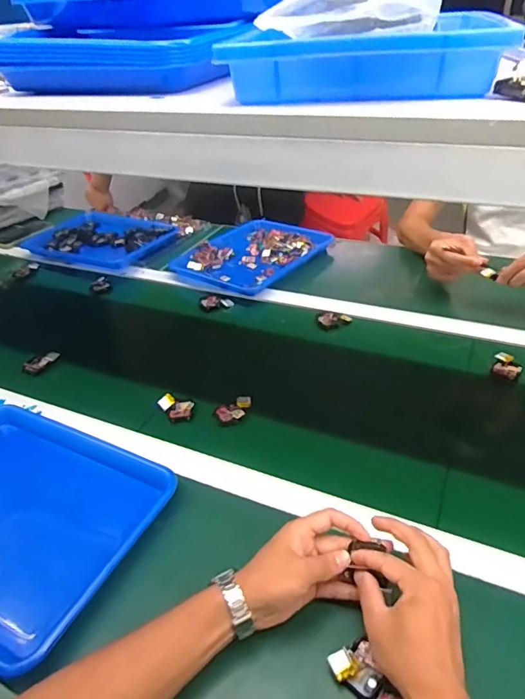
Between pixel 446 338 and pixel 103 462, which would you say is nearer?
pixel 103 462

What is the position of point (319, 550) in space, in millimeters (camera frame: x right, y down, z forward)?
(55, 193, 473)

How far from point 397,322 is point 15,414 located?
637 mm

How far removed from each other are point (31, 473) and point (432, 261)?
0.72m

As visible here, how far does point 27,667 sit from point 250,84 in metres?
0.52

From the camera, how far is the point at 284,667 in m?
0.44

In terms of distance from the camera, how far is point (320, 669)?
43.3 cm

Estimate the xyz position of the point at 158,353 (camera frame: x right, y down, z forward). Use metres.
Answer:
(-0.250, 0.010, 1.187)

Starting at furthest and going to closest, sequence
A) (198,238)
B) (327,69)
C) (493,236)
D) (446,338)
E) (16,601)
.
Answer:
(198,238), (493,236), (446,338), (16,601), (327,69)

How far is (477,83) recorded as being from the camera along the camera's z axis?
0.36 metres

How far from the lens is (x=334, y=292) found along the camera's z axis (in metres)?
1.09

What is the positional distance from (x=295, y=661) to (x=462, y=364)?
50.2 centimetres

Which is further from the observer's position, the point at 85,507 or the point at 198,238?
the point at 198,238

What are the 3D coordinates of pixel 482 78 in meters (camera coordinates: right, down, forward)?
(0.160, -0.198, 0.358)

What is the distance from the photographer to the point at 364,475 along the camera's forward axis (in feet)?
2.01

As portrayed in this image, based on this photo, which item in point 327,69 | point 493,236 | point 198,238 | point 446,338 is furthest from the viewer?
point 198,238

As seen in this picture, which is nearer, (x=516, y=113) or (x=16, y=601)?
(x=516, y=113)

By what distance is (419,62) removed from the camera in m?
0.35

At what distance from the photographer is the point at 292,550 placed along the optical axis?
453 millimetres

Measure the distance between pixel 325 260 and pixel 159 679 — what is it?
0.86 meters

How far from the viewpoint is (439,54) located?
0.34 metres

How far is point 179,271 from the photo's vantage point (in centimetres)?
104.0

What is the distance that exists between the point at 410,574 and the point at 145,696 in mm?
232
